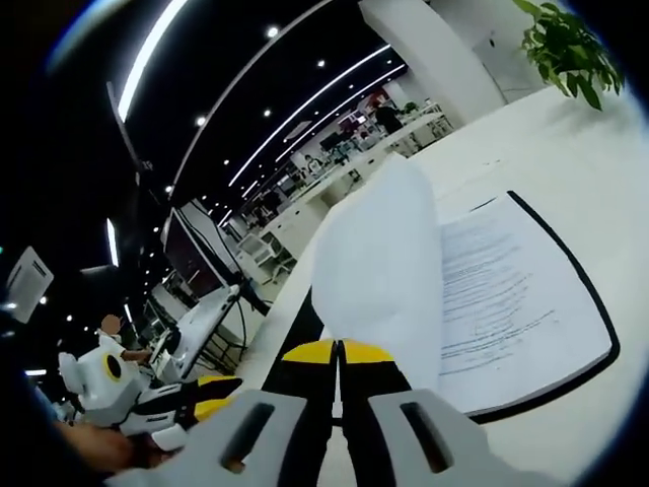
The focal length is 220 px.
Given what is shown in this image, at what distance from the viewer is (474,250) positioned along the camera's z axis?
0.239 m

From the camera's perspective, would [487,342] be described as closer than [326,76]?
Yes

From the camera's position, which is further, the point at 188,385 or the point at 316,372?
the point at 188,385

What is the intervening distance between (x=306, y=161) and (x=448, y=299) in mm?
5928

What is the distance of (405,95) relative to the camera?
16.246ft

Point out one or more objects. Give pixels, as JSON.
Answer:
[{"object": "page", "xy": [380, 275]}]

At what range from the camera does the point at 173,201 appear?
3703 millimetres

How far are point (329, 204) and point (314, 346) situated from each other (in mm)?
3140

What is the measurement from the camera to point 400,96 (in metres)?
5.007

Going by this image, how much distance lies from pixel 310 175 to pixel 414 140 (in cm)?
286.7

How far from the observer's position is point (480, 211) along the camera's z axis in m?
0.283

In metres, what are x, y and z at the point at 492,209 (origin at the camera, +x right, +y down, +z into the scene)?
(0.248, -0.062, 0.262)

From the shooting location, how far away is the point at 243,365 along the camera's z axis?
0.423m

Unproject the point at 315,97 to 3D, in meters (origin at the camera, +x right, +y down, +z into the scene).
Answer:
(-0.399, -3.539, 4.103)

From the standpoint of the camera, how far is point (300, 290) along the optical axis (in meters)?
0.556

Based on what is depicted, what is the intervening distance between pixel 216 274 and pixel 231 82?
2.896m

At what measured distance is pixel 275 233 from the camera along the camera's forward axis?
2.878 meters

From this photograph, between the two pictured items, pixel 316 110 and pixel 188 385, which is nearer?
pixel 188 385
